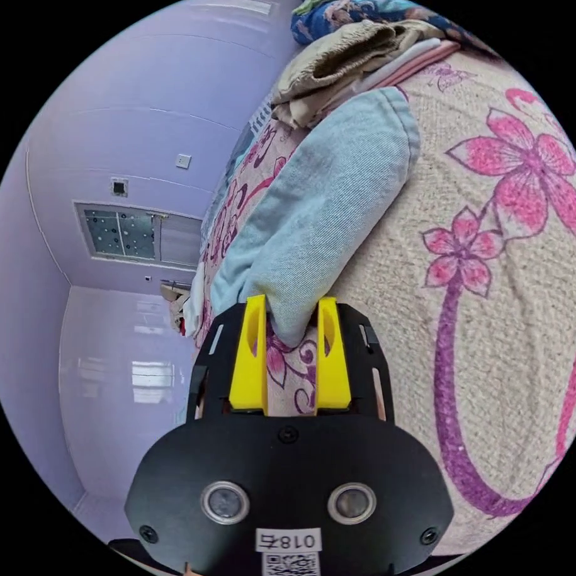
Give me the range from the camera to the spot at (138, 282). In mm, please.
2140 mm, roughly.
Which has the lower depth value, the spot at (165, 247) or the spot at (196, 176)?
I'd say the spot at (196, 176).
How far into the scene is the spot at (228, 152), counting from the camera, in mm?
1065 mm.
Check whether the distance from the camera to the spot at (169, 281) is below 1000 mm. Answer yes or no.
no
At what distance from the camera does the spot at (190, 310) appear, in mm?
933 mm, roughly.
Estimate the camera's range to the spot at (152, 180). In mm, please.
That's 1070 mm.
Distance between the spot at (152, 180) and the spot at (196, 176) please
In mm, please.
396 mm or so.
